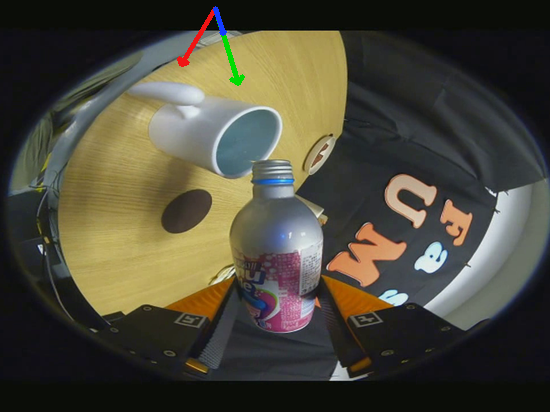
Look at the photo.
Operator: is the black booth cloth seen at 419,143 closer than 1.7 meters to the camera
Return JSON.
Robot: {"value": true}
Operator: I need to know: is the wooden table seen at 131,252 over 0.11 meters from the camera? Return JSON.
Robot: {"value": true}
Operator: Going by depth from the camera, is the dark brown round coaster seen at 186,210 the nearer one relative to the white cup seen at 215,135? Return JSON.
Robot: {"value": false}
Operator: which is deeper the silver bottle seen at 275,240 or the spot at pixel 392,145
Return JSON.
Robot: {"value": "spot at pixel 392,145"}
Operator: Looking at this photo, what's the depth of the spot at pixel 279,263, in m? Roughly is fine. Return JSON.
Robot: {"value_m": 0.11}
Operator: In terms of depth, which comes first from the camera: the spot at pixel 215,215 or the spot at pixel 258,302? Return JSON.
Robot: {"value": "spot at pixel 258,302"}
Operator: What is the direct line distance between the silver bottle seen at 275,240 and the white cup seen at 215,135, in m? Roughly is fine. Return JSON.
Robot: {"value_m": 0.09}
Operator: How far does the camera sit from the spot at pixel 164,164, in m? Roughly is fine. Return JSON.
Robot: {"value_m": 0.18}
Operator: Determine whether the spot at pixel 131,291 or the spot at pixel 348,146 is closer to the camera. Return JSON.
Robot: {"value": "spot at pixel 131,291"}
